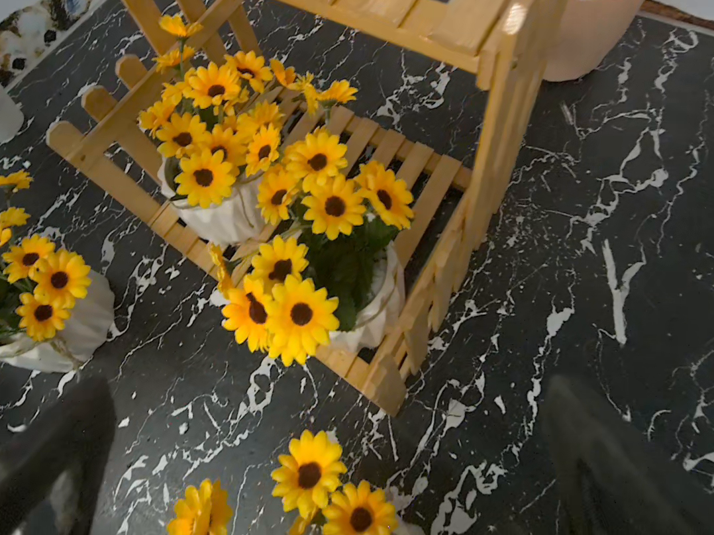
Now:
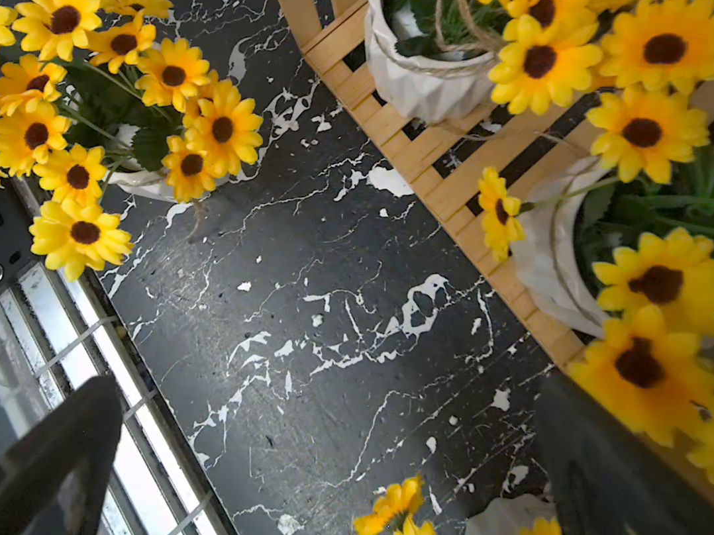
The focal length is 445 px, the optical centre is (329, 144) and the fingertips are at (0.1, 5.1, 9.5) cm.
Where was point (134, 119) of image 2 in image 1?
[11, 302]
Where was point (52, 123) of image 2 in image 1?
out of view
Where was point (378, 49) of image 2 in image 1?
[172, 204]
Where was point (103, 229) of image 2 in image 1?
out of view
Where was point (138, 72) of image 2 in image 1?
[5, 263]
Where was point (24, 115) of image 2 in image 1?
out of view
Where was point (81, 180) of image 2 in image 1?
out of view
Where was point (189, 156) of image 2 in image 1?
[40, 306]
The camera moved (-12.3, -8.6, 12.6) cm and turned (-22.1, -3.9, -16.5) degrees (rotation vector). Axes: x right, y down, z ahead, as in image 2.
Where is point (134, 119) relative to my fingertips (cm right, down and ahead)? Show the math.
Match in image 1: (11, 302)
Lens distortion: small, but non-square pixels can throw off triangulation
Depth ≈ 25.5 cm
Right of the camera ≈ -11.1 cm
Down from the camera ≈ -1.3 cm
From the fingertips = (right, down, depth) - fingertips = (-11.1, -1.3, 25.5) - (0.1, 5.1, 9.5) = (-11.2, -6.4, 16.0) cm
Would the fingertips close on that exact spot? no
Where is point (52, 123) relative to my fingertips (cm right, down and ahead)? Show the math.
Match in image 1: out of view, so can't triangulate
Depth ≈ 20.0 cm
Right of the camera = (x - centre x) * depth / focal length = (52 - 329) * 20.0 / 445 = -12.4 cm
Down from the camera = (y - centre y) * depth / focal length = (123 - 144) * 20.0 / 445 = -0.9 cm
From the fingertips = (right, down, depth) - fingertips = (-12.4, -0.9, 20.0) - (0.1, 5.1, 9.5) = (-12.5, -6.0, 10.5) cm
Would the fingertips close on that exact spot? no
